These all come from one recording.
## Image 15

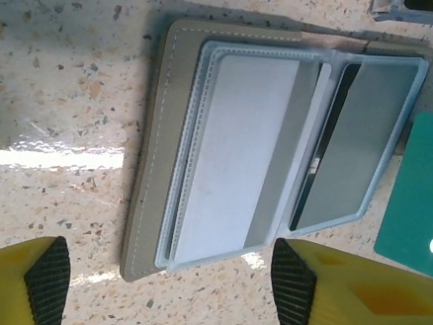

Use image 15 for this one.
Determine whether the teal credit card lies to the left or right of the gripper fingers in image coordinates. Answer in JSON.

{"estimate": "right"}

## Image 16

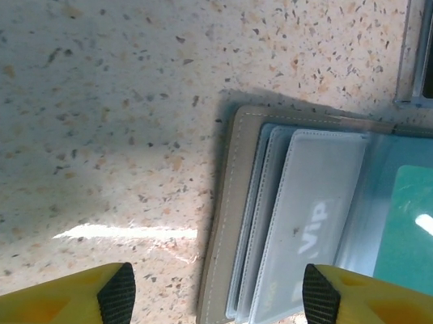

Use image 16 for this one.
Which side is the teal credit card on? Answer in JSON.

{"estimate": "right"}

